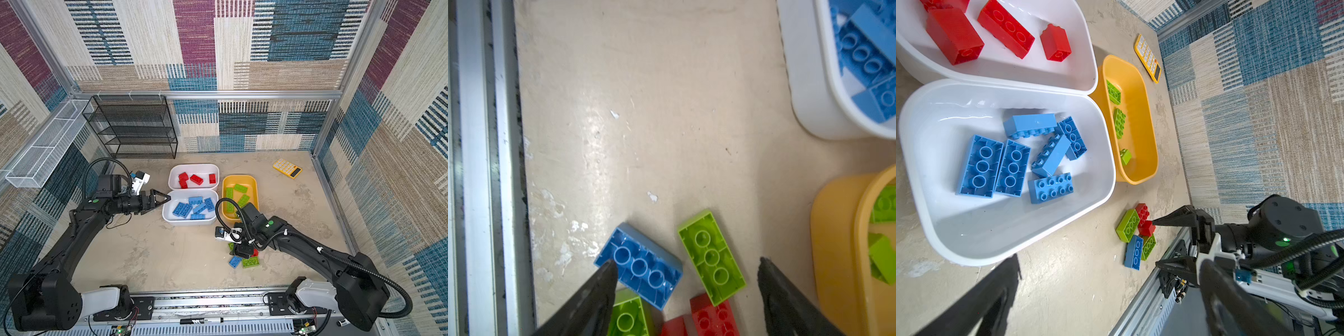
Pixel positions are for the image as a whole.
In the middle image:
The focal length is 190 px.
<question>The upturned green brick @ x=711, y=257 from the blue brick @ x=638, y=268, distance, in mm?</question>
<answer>60</answer>
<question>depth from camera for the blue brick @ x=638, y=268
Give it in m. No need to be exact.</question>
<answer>0.15</answer>
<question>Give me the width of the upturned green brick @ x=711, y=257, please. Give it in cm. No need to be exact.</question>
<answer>3</answer>
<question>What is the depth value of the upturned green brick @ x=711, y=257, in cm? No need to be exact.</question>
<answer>16</answer>
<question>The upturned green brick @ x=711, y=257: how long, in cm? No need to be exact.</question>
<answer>7</answer>
